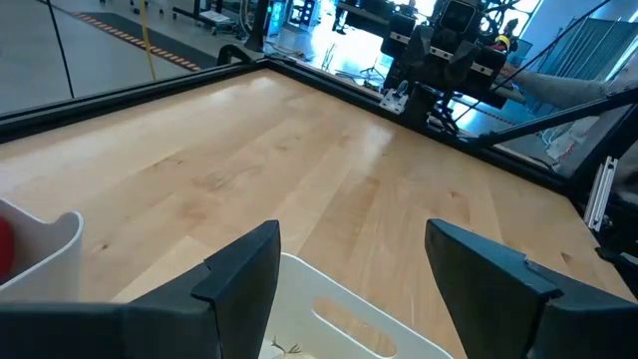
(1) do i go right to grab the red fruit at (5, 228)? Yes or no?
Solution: No
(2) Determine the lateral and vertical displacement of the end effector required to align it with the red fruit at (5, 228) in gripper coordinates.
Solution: You'd move 206 mm to the left and 39 mm down.
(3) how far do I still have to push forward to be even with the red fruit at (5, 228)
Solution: That'd be 79 mm.
